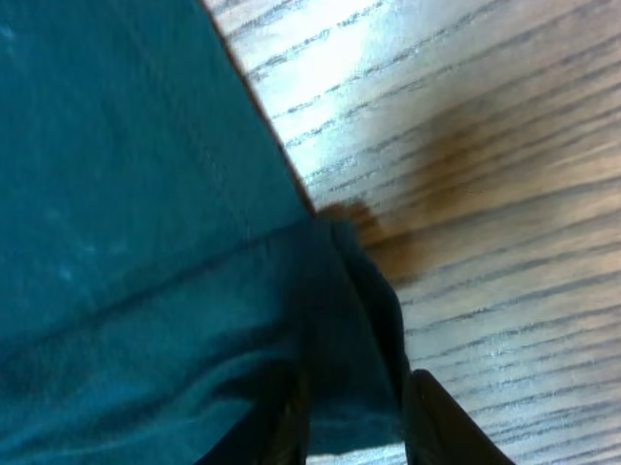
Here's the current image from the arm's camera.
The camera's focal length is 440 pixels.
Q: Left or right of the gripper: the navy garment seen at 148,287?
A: left
